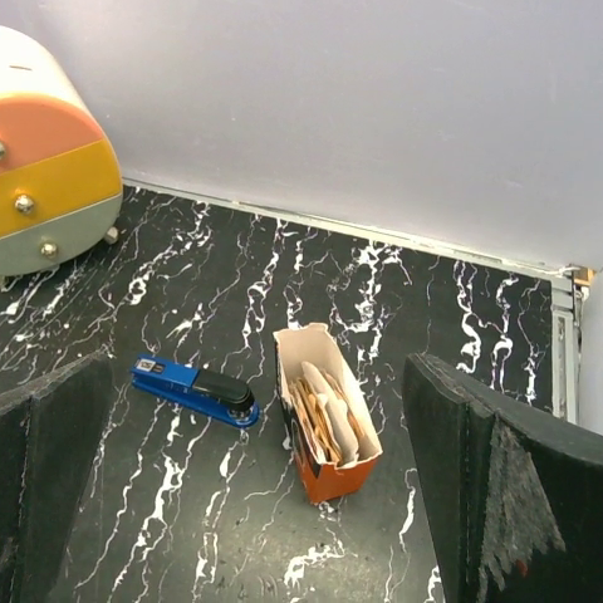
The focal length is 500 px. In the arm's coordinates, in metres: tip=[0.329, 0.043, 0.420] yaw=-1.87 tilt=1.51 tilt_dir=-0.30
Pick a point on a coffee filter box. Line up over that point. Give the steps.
Coffee filter box: pixel (337, 449)
Where the gripper would land: (268, 567)
Gap right in the picture ≈ 0.061 m
Gap up in the picture ≈ 0.074 m
Picture right, in the arm's axes = (cos(yaw), sin(yaw)) = (cos(-1.87), sin(-1.87)) = (-0.295, -0.956)
Picture up, in the arm's axes = (-sin(yaw), cos(yaw)) = (0.956, -0.295)
Move = gap right × picture right + gap up × picture up = 0.061 × (-0.295, -0.956) + 0.074 × (0.956, -0.295) = (0.053, -0.080) m
Goal = tip + move = (0.329, 0.043) + (0.053, -0.080) = (0.382, -0.037) m
Distance to move = √(0.053² + (-0.080)²) = 0.096 m
Lined up before moving (within 0.02 m)? 0.096 ≥ 0.02, so no
